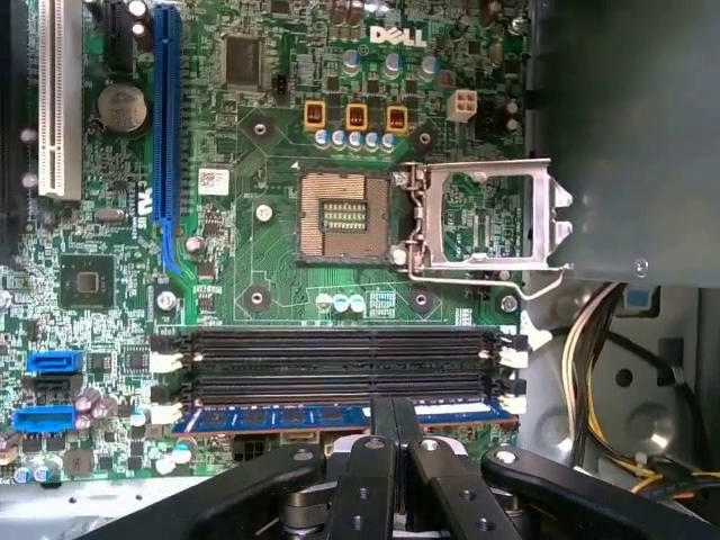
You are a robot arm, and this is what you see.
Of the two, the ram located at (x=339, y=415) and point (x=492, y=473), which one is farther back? The ram located at (x=339, y=415).
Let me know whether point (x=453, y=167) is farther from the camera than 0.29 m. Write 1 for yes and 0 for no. 0
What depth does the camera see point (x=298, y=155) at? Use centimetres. 19.9 cm.
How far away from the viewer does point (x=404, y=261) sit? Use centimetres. 20.5 cm.
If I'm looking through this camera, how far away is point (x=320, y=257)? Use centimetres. 19.9 cm.
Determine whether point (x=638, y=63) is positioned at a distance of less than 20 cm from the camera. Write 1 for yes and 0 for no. 1
